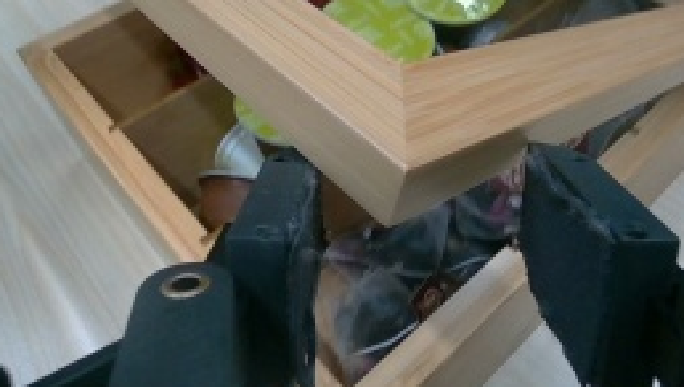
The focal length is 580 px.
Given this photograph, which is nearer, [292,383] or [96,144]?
[292,383]

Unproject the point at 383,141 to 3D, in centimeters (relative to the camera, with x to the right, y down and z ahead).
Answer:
(0.6, -0.8, 8.3)

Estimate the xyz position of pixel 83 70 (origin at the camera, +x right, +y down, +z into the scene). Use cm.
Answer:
(-12.3, -5.9, 27.8)

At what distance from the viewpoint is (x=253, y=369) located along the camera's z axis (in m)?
0.08

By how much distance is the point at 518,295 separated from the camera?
17.7cm

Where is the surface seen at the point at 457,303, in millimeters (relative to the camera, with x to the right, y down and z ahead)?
(33, 31, 167)

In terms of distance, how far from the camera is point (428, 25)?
25.8 centimetres

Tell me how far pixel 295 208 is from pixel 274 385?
23 millimetres

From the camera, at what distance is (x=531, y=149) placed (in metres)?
0.09

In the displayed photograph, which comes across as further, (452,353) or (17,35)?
(17,35)

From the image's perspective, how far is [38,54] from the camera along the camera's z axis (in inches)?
10.16

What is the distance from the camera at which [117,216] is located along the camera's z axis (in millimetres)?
294

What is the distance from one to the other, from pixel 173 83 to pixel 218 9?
221mm

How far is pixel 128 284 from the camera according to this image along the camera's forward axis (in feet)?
0.89

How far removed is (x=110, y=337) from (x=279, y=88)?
20.0cm

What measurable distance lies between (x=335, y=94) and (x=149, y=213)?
12.9 cm

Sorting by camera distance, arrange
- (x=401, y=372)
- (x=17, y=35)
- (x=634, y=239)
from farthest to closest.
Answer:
(x=17, y=35), (x=401, y=372), (x=634, y=239)

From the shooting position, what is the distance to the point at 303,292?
78 millimetres

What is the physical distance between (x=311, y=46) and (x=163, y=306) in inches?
2.12

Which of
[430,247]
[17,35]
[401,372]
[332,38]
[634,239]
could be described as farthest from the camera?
[17,35]

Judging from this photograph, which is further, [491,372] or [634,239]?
[491,372]

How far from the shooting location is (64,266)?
27.9cm
